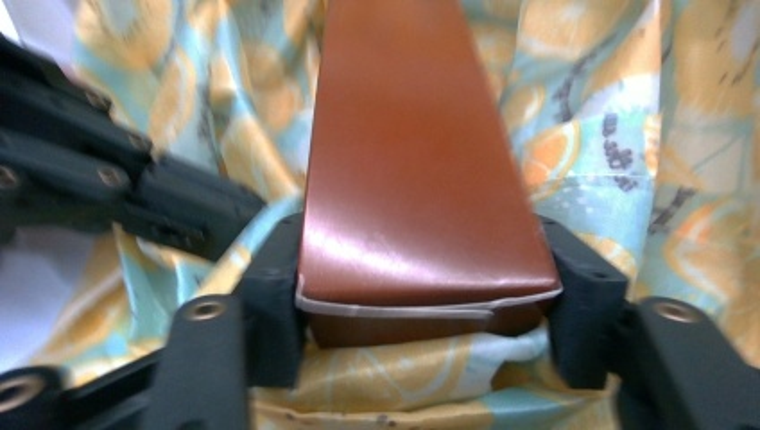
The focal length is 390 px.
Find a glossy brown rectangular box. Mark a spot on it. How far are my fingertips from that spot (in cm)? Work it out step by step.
Where the fingertips would meet: at (409, 237), depth: about 11.2 cm
Glossy brown rectangular box: at (413, 169), depth: about 8.6 cm
Forward = object depth - fingertip depth = 8.6 - 11.2 = -2.6 cm
Right of the fingertips: about -0.1 cm
Down from the fingertips: about -1.7 cm
Straight-line distance = sqrt(forward^2 + right^2 + down^2) = sqrt((-2.6)^2 + (-0.1)^2 + (-1.7)^2) = 3.1 cm
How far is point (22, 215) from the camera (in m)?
0.098
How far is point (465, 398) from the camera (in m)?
0.073
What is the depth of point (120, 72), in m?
0.156
